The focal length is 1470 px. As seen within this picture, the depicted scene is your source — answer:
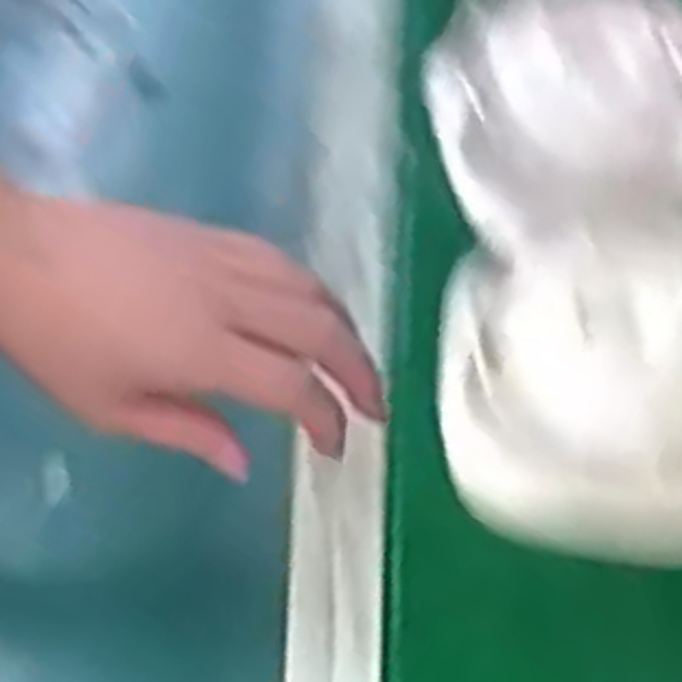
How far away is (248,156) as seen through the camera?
2.485ft

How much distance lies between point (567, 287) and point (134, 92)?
0.847ft

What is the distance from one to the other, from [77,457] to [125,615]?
71 mm

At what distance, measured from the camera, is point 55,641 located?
2.003 ft

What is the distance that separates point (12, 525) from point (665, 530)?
0.280 meters

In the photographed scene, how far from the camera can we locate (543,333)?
64.4 cm

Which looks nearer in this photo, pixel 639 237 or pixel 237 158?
pixel 639 237

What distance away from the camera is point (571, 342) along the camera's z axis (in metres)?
0.642

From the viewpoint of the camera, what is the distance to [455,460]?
0.652 m

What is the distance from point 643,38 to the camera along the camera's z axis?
0.741 m

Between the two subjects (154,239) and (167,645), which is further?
(167,645)

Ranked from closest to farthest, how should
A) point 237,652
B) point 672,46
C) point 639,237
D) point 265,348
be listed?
point 265,348
point 237,652
point 639,237
point 672,46

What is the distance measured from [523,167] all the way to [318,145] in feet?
0.368

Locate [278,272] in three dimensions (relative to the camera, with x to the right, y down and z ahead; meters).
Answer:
(-0.022, -0.024, 0.510)

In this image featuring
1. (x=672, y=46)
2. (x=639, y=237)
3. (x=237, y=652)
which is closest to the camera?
(x=237, y=652)

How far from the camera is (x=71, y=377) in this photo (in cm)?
49.9

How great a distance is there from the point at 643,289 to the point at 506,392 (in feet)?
0.249

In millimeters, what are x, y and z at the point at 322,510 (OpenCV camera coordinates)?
(-8, 72, 620)

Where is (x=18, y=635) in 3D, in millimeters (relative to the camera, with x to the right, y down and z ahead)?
(-137, 125, 611)

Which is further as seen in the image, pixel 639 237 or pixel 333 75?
pixel 333 75

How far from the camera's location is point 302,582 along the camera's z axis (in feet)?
1.970

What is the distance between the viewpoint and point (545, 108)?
0.732 m

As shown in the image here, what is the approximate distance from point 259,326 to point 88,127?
0.309 m
